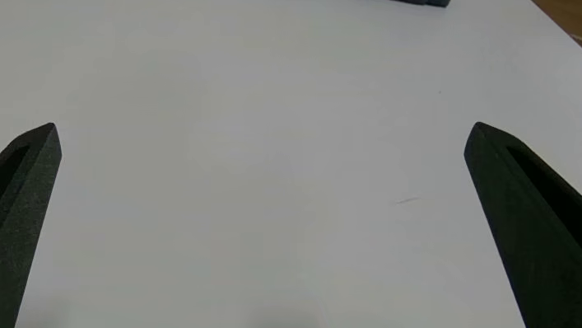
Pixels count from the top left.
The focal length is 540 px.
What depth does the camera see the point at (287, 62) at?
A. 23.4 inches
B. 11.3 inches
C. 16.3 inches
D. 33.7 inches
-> C
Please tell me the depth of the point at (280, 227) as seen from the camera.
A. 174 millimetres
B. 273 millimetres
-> B
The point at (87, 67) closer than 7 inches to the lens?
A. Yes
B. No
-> B
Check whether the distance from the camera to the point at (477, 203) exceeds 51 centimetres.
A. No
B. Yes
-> A
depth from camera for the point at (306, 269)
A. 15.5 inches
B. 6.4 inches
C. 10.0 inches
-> C
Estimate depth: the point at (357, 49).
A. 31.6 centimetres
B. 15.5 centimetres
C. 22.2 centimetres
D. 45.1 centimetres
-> D
